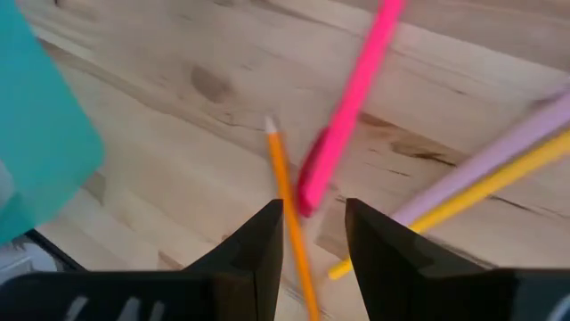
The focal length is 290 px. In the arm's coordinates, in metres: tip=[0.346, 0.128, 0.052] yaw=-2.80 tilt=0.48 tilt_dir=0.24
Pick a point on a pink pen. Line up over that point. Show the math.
Pink pen: at (349, 114)
Spot straight below the gripper: (357, 166)
Offset right in the picture ≈ -0.006 m
Offset up in the picture ≈ 0.028 m
Picture right, in the arm's axes = (cos(yaw), sin(yaw)) = (cos(-2.80), sin(-2.80)) = (-0.942, -0.335)
Picture up, in the arm's axes = (-sin(yaw), cos(yaw)) = (0.335, -0.942)
Move = offset right * picture right + offset up * picture up = -0.006 * (-0.942, -0.335) + 0.028 * (0.335, -0.942) = (0.015, -0.024) m
New position = tip + move = (0.346, 0.128) + (0.015, -0.024) = (0.361, 0.104) m
Distance to move = sqrt(0.015^2 + (-0.024)^2) = 0.028 m
Lined up before moving (within 0.02 m)? 0.028 >= 0.02, so no
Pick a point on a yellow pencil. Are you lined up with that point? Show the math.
Yellow pencil: at (463, 203)
Spot straight below the gripper: (357, 166)
Offset right in the picture ≈ 0.052 m
Offset up in the picture ≈ -0.011 m
Picture right, in the arm's axes = (cos(yaw), sin(yaw)) = (cos(-2.80), sin(-2.80)) = (-0.942, -0.335)
Picture up, in the arm's axes = (-sin(yaw), cos(yaw)) = (0.335, -0.942)
Move = offset right * picture right + offset up * picture up = 0.052 * (-0.942, -0.335) + (-0.011) * (0.335, -0.942) = (-0.053, -0.007) m
New position = tip + move = (0.346, 0.128) + (-0.053, -0.007) = (0.293, 0.121) m
Distance to move = sqrt((-0.053)^2 + (-0.007)^2) = 0.053 m
Lined up (within 0.02 m)? 0.053 >= 0.02, so no
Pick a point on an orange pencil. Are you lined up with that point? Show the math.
Orange pencil: at (292, 223)
Spot straight below the gripper: (357, 166)
Offset right in the picture ≈ -0.037 m
Offset up in the picture ≈ -0.044 m
Picture right, in the arm's axes = (cos(yaw), sin(yaw)) = (cos(-2.80), sin(-2.80)) = (-0.942, -0.335)
Picture up, in the arm's axes = (-sin(yaw), cos(yaw)) = (0.335, -0.942)
Move = offset right * picture right + offset up * picture up = -0.037 * (-0.942, -0.335) + (-0.044) * (0.335, -0.942) = (0.020, 0.054) m
New position = tip + move = (0.346, 0.128) + (0.020, 0.054) = (0.366, 0.182) m
Distance to move = sqrt(0.020^2 + 0.054^2) = 0.058 m
Lined up (within 0.02 m)? 0.058 >= 0.02, so no
